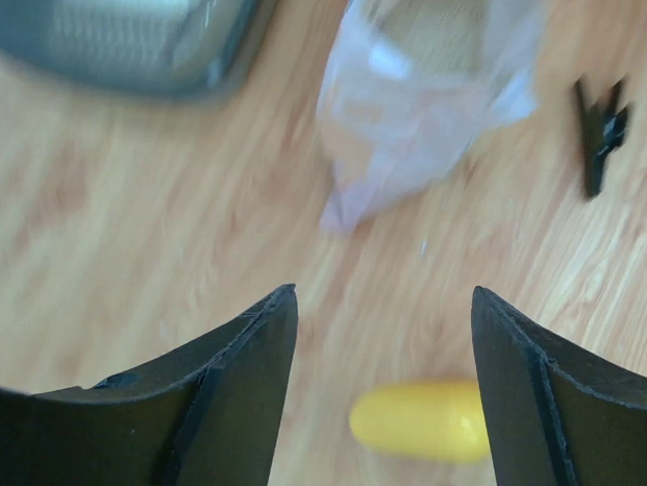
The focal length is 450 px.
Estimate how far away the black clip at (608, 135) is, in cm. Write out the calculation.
Physical size ≈ 3.4 cm
Edge pixels: (582, 138), (625, 134)
Size in the image = √((625 − 582)² + (138 − 134)²) = 43 px
Distance = focal length × physical size / size in the image = 450 × 3.4 / 43 = 35.6 cm
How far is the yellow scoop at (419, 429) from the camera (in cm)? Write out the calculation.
Physical size ≈ 5.4 cm
Edge pixels: (419, 383), (419, 457)
Size in the image = 457 − 383 = 74 px
Distance = focal length × physical size / size in the image = 450 × 5.4 / 74 = 32.8 cm
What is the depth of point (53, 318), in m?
0.418
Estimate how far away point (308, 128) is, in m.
0.409
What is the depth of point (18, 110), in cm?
45.2
